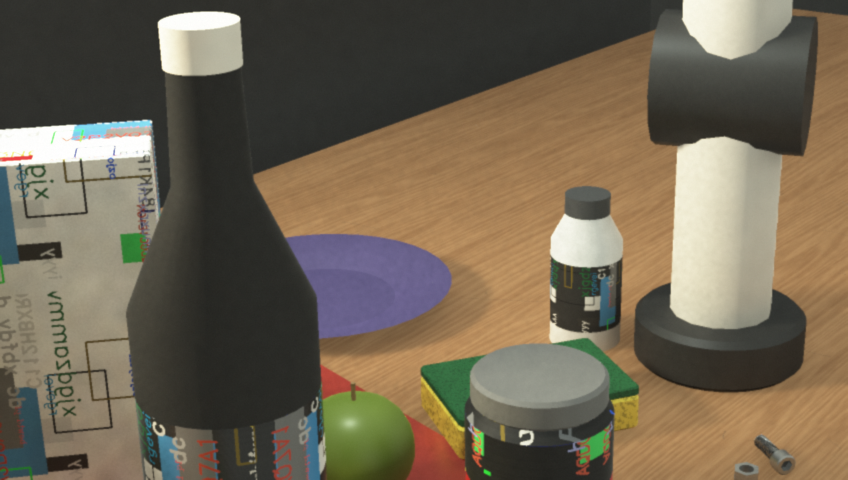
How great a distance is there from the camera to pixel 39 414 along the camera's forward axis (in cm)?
68.9

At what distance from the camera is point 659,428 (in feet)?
2.764

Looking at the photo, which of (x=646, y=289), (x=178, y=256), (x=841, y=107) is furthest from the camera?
(x=841, y=107)

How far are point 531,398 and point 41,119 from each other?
2.493 feet

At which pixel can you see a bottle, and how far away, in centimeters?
[586, 270], 91.7 centimeters

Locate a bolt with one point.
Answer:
(775, 455)

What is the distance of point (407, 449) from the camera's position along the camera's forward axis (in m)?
0.752

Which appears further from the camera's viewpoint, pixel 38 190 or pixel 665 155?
pixel 665 155

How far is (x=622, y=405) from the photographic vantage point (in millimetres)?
831

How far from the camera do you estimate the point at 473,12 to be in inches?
68.30

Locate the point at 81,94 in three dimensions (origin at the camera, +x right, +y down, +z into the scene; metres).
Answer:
(-0.317, -0.134, 1.303)

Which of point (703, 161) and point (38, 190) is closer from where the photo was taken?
point (38, 190)

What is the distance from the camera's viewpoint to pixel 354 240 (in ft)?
3.596

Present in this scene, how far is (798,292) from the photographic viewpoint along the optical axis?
102.5cm

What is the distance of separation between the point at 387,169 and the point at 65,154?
26.27 inches

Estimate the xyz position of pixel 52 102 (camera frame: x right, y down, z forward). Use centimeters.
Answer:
(-33.7, -12.5, 128.0)

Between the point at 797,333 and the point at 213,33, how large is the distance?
506mm

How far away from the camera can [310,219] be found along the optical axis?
1.188 m

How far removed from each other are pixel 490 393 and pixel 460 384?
0.180m
